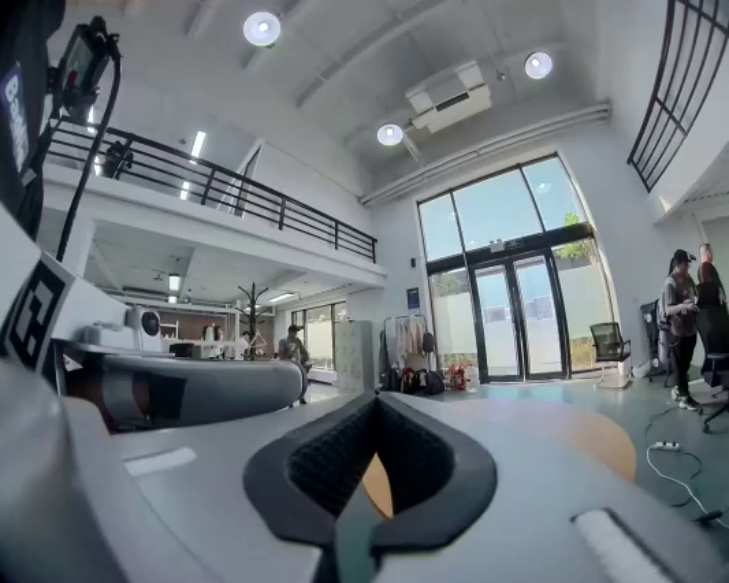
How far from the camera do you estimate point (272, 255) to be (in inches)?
107.52

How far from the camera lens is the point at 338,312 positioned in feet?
19.523

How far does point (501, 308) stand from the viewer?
3234 millimetres

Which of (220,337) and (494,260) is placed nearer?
(220,337)

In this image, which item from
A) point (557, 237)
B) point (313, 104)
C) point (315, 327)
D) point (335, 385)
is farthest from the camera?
point (315, 327)

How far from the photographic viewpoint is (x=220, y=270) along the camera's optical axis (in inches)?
132.05

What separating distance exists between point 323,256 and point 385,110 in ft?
10.738

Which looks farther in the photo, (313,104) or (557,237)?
(313,104)

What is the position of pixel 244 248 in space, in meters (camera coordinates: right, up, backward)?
(-1.535, 0.543, -2.421)

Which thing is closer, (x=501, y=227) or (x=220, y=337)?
(x=220, y=337)

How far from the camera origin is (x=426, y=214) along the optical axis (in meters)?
4.438

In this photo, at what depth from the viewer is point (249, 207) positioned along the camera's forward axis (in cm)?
287.6

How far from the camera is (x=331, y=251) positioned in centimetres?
351.6

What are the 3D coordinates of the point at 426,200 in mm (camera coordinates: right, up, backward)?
(1423, 2143, -4466)

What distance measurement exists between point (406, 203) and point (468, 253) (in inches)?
73.43

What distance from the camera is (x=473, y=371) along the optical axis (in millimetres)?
3059

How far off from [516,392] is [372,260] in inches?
152.27

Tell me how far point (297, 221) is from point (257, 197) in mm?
749

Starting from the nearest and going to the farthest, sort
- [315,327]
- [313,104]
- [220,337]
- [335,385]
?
[220,337] < [313,104] < [335,385] < [315,327]

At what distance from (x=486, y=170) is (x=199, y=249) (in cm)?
510.6

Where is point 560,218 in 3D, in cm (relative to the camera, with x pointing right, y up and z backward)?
(336.4, 128.1, -257.9)

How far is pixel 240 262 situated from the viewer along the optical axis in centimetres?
309.1

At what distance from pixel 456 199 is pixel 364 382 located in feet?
14.610
